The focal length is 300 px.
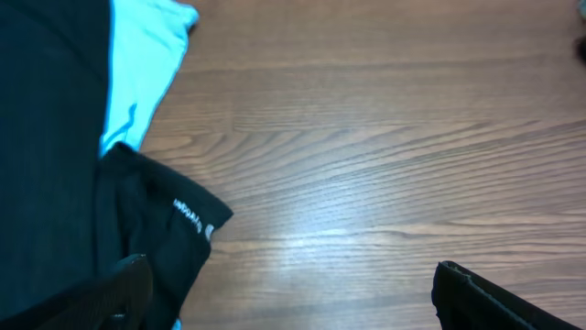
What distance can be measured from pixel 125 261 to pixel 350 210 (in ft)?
0.897

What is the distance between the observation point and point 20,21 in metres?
0.339

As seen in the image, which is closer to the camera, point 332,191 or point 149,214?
point 149,214

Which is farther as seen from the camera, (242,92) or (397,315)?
(242,92)

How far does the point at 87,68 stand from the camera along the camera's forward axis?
342 mm

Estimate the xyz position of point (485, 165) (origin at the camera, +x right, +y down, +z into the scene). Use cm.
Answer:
(23.4, 0.0, 36.0)

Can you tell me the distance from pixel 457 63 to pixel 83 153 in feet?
1.530

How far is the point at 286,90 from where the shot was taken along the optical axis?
36.9 cm

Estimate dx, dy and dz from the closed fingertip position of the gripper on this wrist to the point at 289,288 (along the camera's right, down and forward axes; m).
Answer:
(-0.004, 0.092, 0.210)

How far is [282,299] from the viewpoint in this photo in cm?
30.2

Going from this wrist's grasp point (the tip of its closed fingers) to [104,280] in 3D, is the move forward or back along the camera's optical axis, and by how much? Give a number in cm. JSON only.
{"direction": "back", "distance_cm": 2.2}

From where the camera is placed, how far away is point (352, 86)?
378 millimetres

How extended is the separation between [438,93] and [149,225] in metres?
0.376

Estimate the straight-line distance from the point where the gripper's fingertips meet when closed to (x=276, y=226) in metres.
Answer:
0.230

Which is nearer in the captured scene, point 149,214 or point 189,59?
point 149,214

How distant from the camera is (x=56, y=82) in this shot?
0.330 m

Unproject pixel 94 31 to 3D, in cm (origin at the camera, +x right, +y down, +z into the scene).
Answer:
(-24.2, -16.3, 35.7)

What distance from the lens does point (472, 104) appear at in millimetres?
383

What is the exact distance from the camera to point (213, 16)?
1.291ft

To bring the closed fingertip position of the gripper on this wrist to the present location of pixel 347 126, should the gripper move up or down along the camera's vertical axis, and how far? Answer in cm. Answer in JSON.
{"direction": "up", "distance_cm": 8.1}

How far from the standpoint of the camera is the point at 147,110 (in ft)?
1.132

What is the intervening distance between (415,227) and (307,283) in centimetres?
13.5

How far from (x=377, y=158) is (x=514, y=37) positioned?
0.934ft

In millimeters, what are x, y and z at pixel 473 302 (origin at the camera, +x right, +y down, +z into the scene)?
(46, 35, 75)

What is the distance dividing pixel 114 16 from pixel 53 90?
12.1 centimetres
